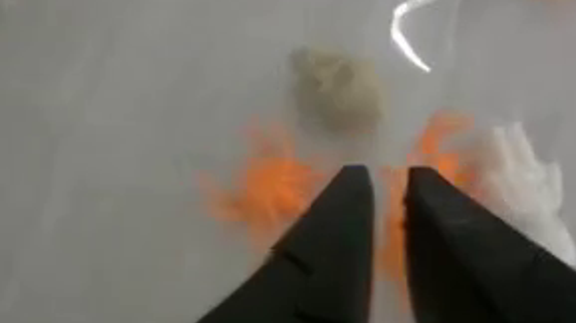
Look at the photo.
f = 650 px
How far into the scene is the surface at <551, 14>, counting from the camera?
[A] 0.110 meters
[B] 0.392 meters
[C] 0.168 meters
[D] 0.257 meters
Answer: [C]
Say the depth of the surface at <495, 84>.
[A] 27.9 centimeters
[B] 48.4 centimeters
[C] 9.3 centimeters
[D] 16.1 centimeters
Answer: [D]
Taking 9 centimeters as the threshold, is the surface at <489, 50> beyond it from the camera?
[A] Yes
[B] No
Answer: [A]
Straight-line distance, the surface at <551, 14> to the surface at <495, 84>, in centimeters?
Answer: 2.9 centimeters.
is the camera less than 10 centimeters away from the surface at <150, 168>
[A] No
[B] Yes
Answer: [A]
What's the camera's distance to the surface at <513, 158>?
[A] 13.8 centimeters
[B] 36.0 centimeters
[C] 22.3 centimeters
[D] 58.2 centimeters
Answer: [A]
